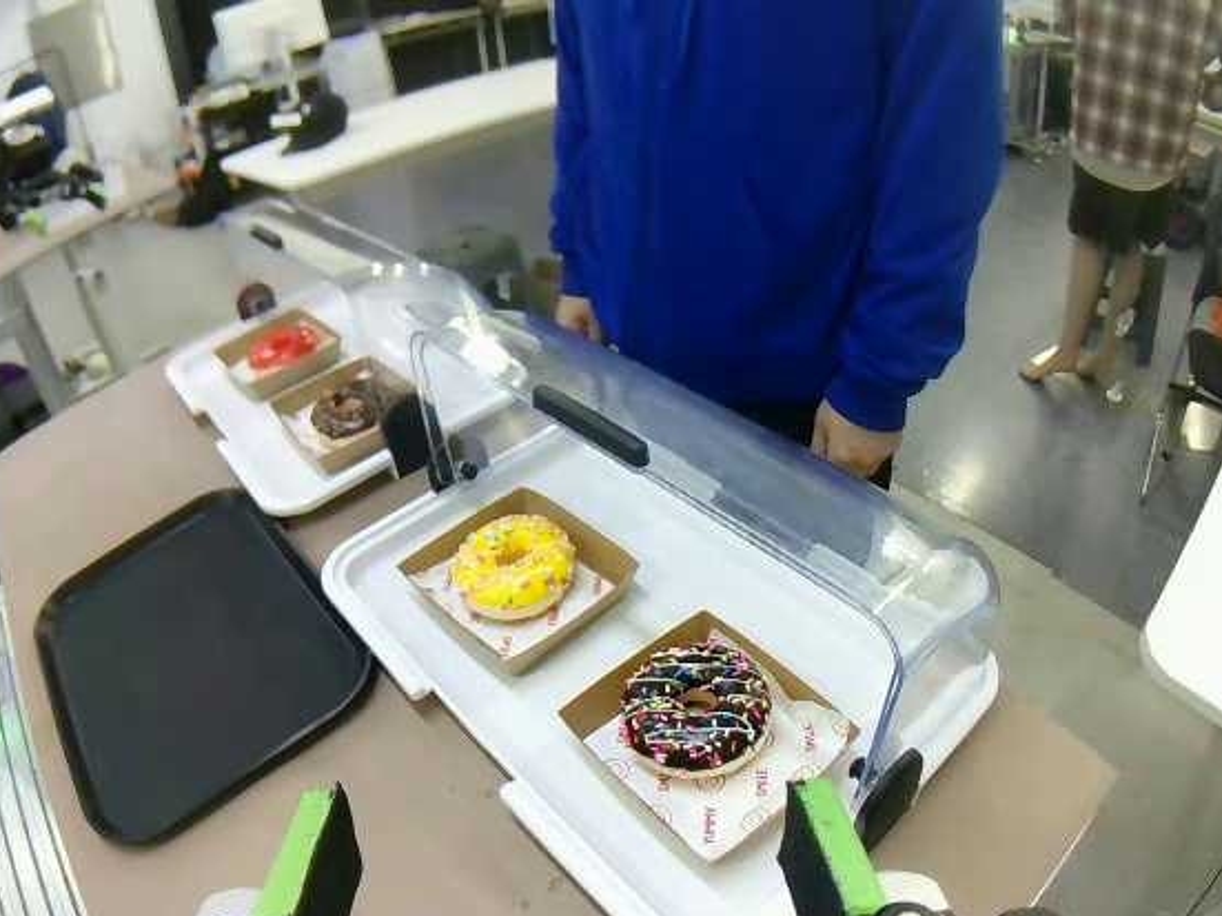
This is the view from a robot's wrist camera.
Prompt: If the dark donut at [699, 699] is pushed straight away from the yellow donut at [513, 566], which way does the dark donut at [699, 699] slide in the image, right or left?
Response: Right.

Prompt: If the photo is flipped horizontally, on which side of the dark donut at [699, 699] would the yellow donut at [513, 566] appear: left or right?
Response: Right.

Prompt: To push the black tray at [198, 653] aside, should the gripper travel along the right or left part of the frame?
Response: Left.

